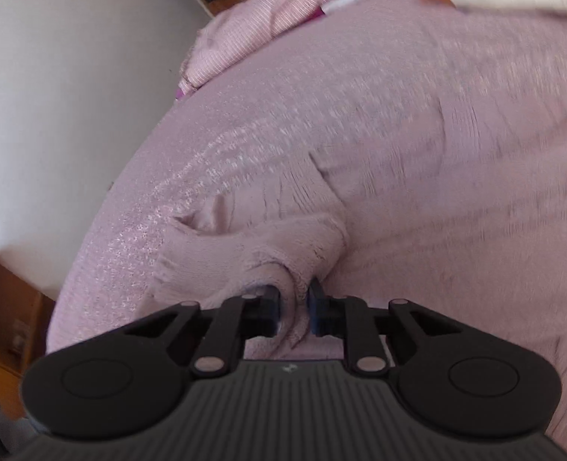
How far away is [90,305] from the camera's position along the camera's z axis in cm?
40.3

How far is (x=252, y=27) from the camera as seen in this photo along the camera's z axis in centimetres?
72.7

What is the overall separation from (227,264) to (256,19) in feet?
2.872

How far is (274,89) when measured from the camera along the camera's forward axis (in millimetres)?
453

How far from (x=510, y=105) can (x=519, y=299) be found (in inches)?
6.79

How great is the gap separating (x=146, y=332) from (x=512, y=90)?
317 mm

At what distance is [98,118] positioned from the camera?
1.515 metres

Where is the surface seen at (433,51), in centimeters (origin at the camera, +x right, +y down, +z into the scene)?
(19.4, -23.2, 26.7)

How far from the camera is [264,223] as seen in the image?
0.252 m

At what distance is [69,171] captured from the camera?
1.339 metres

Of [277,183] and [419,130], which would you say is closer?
[419,130]

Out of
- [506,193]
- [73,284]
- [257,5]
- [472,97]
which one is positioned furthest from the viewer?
[257,5]

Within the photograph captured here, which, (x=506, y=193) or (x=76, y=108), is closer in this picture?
(x=506, y=193)

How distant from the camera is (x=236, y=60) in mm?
786

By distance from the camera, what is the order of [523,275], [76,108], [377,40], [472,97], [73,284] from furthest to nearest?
1. [76,108]
2. [73,284]
3. [377,40]
4. [472,97]
5. [523,275]

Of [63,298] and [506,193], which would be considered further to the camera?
[63,298]

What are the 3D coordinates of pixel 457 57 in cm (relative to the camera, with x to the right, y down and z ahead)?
(20.8, -20.5, 23.5)

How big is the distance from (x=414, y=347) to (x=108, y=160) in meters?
2.033

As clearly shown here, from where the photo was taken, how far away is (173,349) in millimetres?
65

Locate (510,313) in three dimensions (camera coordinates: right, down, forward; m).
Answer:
(0.120, 0.046, 0.106)

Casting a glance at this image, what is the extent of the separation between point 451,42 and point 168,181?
510 mm

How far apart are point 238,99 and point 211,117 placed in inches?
2.96

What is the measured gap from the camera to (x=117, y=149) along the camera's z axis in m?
1.649
